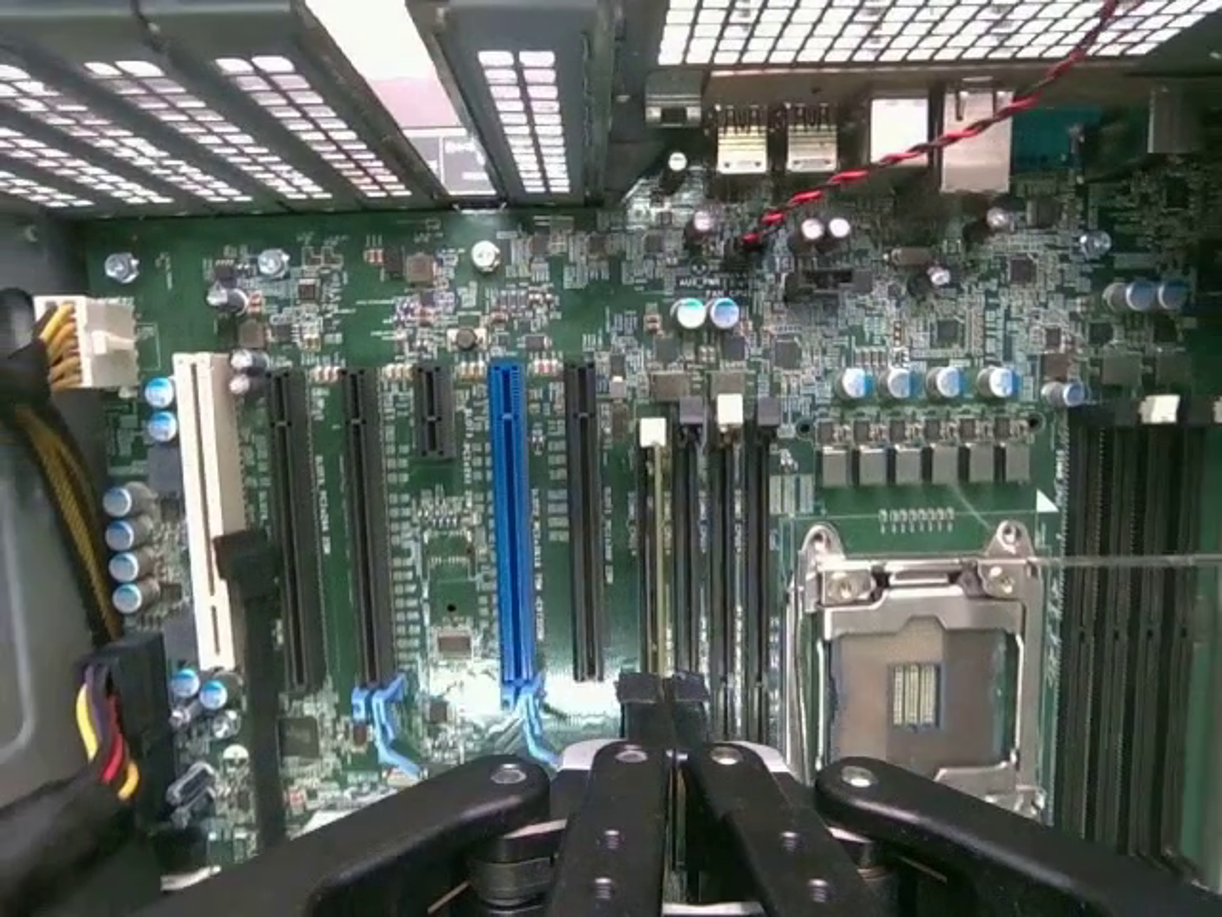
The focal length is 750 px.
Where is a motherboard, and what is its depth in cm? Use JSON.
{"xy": [545, 453], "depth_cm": 21.5}
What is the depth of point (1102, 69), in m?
0.17
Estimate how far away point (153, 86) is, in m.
0.12
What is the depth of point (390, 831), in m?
0.09
